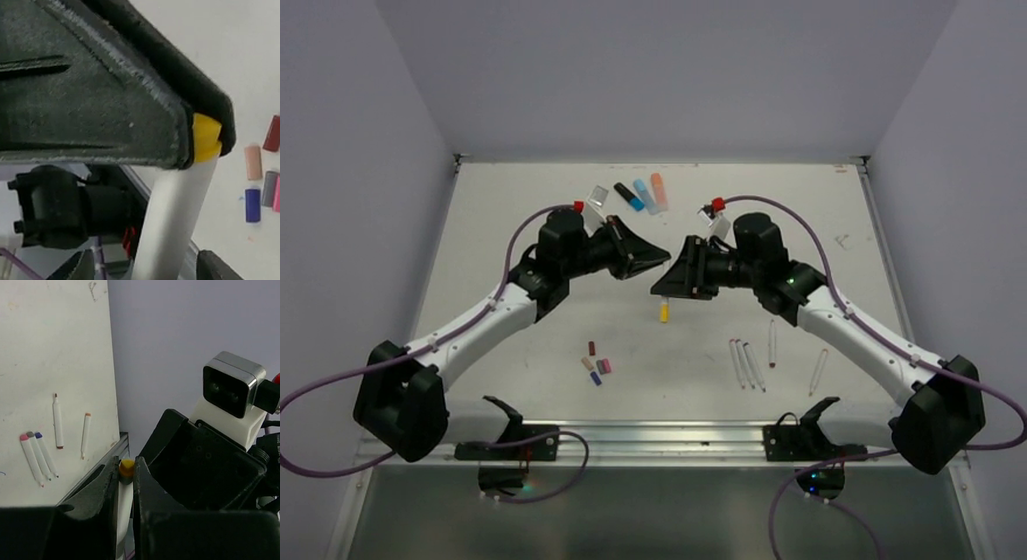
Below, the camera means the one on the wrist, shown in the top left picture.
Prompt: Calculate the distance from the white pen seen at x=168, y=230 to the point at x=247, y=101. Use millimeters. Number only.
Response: 322

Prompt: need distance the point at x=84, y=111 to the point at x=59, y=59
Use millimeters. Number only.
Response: 14

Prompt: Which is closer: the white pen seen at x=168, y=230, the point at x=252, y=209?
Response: white pen seen at x=168, y=230

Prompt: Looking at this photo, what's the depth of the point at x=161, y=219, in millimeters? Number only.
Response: 117

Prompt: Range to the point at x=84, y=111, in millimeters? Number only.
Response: 109

